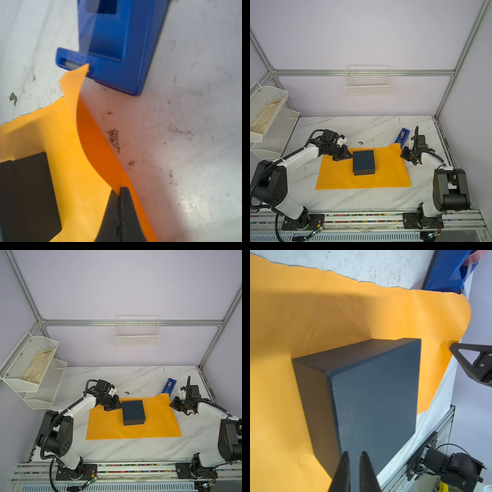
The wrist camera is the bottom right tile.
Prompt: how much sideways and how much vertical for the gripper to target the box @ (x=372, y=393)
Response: right by 0.016 metres, then up by 0.017 metres

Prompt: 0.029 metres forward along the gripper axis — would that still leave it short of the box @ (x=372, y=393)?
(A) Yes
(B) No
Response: (A)

